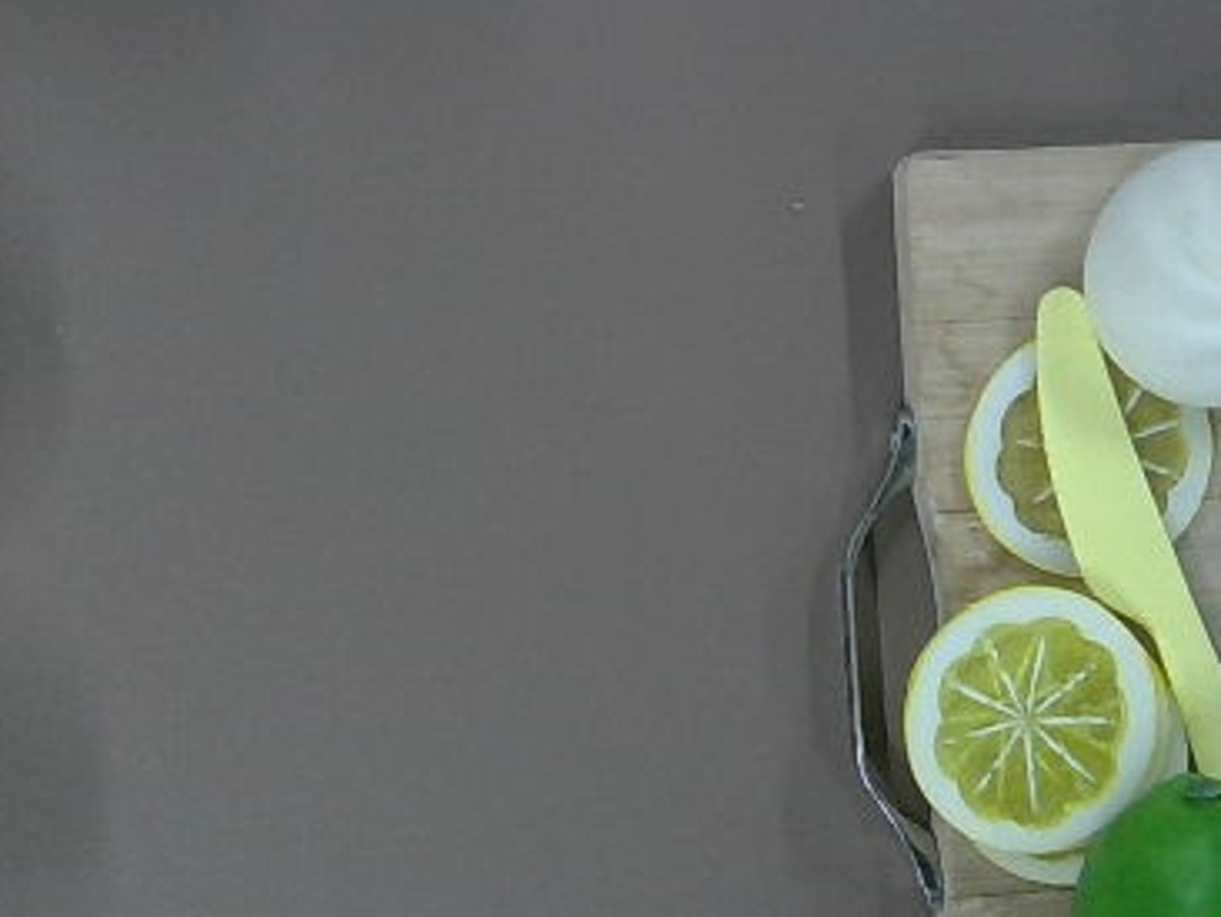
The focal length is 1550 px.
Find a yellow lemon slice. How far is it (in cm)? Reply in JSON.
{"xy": [1042, 721], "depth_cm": 34.1}
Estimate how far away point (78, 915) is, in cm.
35.0
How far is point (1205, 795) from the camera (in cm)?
32.2
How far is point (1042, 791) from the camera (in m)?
0.341
